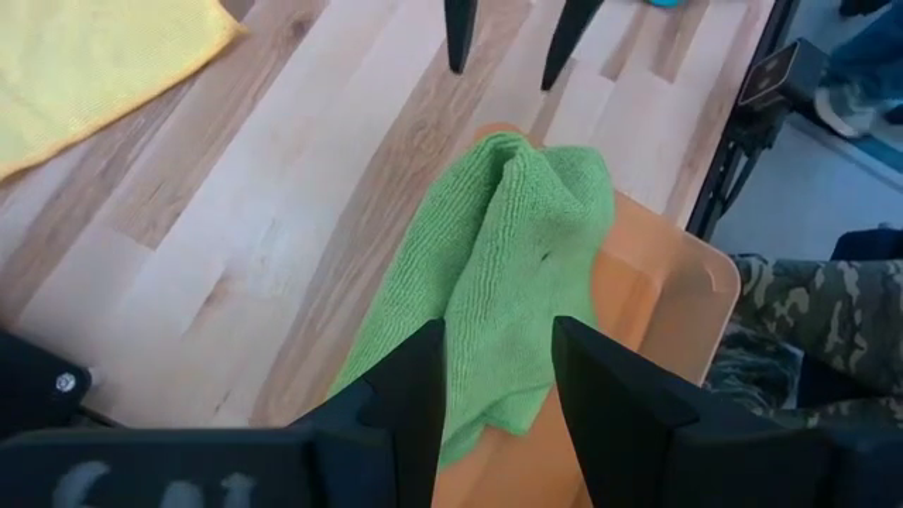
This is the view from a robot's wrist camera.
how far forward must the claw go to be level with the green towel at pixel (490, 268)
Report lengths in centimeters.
8.7 cm
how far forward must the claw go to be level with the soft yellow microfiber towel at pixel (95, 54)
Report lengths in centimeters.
23.6 cm
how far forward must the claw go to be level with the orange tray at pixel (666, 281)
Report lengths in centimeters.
20.9 cm
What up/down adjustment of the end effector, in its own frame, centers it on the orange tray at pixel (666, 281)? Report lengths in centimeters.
down 7.3 cm
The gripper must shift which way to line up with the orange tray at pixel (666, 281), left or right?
right
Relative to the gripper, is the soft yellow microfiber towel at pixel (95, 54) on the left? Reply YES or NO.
YES
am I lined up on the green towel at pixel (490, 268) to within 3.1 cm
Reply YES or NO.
YES
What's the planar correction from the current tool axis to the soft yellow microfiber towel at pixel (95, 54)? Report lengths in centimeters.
left 25.4 cm, up 8.1 cm
